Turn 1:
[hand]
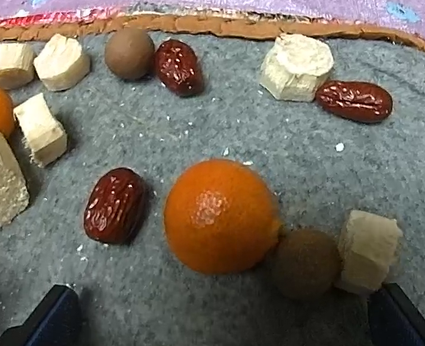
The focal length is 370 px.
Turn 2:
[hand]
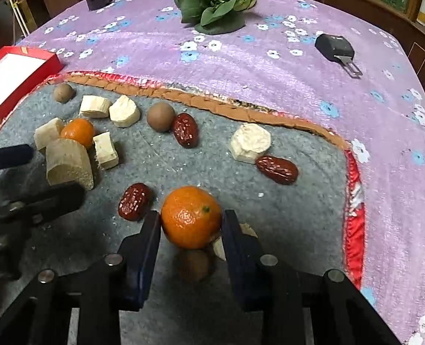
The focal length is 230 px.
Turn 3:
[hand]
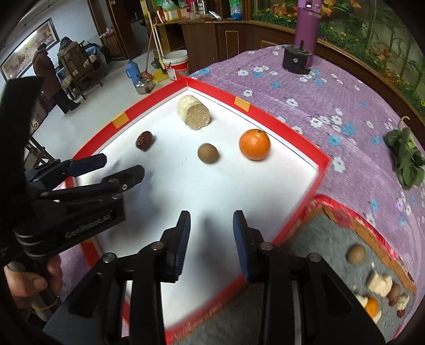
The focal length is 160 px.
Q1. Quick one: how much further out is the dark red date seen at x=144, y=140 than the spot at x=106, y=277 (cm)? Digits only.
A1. 14.2

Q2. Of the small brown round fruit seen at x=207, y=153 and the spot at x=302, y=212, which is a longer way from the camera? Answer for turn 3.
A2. small brown round fruit seen at x=207, y=153

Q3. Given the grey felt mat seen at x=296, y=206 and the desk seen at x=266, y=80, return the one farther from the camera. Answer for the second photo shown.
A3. desk

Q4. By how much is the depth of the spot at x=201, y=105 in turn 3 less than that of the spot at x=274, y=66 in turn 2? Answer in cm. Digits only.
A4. 4.8

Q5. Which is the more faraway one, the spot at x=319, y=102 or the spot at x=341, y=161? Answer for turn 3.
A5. spot at x=319, y=102

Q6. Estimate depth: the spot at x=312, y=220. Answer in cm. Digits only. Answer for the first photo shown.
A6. 12.5

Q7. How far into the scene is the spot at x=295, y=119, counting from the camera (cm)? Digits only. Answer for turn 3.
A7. 21.4

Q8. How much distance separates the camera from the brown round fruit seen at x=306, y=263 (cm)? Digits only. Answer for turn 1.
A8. 9.8

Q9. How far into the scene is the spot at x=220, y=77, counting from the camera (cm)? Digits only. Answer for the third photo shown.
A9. 28.2

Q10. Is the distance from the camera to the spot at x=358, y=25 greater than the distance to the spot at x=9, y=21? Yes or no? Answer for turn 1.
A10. no

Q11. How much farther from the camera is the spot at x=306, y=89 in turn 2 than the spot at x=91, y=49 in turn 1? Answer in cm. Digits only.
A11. 4.5

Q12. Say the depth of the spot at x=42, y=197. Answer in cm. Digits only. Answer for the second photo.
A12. 9.5

